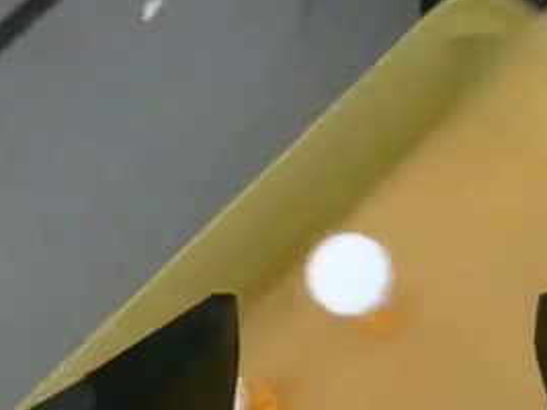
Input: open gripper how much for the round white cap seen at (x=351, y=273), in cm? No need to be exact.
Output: 3 cm wide.
